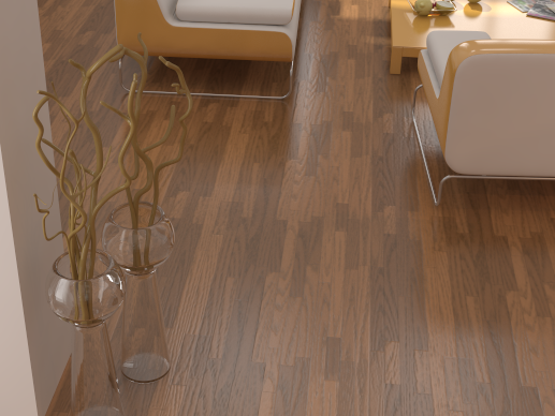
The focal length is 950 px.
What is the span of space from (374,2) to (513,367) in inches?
124

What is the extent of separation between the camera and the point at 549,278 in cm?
331

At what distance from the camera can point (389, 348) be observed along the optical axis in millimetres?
2969

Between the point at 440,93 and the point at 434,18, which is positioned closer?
the point at 440,93

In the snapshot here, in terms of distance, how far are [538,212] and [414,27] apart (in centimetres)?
154

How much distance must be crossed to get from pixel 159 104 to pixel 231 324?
1.63 metres

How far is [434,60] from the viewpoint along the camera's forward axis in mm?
3883

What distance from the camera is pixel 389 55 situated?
16.2 ft

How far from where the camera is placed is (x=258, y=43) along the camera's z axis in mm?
4297

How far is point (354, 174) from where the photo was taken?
3874 millimetres

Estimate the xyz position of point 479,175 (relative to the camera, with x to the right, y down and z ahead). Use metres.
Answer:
(0.81, -0.13, 3.89)

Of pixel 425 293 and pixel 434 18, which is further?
pixel 434 18

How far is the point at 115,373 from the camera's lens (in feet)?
8.43

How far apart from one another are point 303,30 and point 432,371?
2747mm

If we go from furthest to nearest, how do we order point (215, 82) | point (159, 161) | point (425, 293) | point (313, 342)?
point (215, 82) > point (159, 161) > point (425, 293) > point (313, 342)

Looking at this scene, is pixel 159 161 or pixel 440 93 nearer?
pixel 440 93

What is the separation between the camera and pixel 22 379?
2545 millimetres

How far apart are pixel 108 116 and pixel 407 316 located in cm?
182

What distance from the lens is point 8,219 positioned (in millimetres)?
2270

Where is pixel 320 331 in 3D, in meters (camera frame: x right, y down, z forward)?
(0.13, 0.39, 3.03)

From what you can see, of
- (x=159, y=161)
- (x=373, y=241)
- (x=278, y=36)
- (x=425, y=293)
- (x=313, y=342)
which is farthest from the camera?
(x=278, y=36)

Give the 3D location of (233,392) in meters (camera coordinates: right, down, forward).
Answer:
(-0.13, 0.54, 2.78)

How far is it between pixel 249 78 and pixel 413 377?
2.18 m
